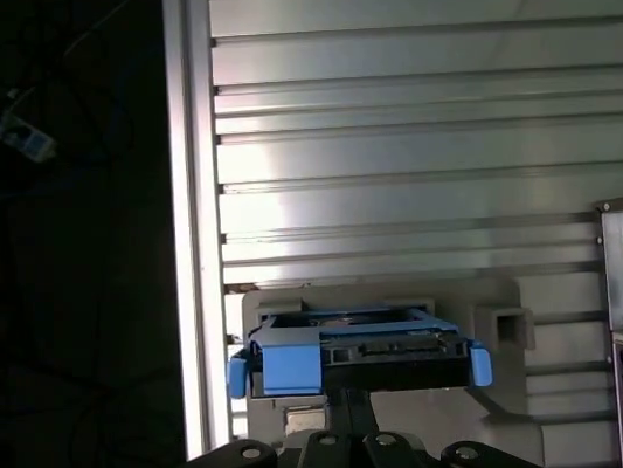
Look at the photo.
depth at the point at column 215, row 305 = 365 mm
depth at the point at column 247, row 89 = 371 mm
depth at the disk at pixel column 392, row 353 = 211 mm
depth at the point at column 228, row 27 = 372 mm
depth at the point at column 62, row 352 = 1186 mm
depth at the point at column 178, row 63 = 368 mm
